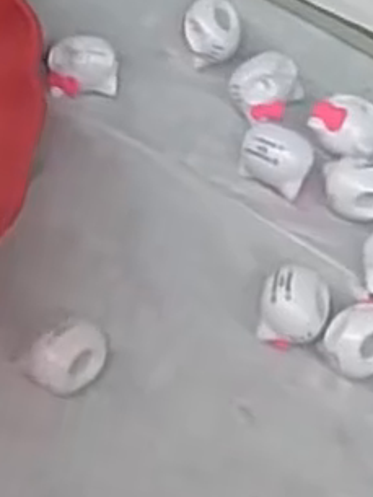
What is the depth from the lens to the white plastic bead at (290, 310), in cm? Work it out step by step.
Edge pixels: (292, 263), (292, 345)
Actual size across the view ≈ 2.6 cm
Apparent size = 345 - 263 = 82 px
Focal length ≈ 1090 px
Distance from the camera = focal length · actual size / apparent size = 1090 · 2.6 / 82 = 34.6 cm
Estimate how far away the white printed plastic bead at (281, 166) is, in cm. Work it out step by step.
Edge pixels: (243, 137), (309, 172)
Actual size across the view ≈ 2.6 cm
Apparent size = √((309 - 243)² + (172 - 137)²) = 75 px
Distance from the camera = focal length · actual size / apparent size = 1090 · 2.6 / 75 = 37.8 cm
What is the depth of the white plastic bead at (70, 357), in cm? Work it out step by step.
Edge pixels: (90, 321), (46, 389)
Actual size across the view ≈ 2.6 cm
Apparent size = √((90 - 46)² + (389 - 321)²) = 81 px
Distance from the camera = focal length · actual size / apparent size = 1090 · 2.6 / 81 = 35.0 cm
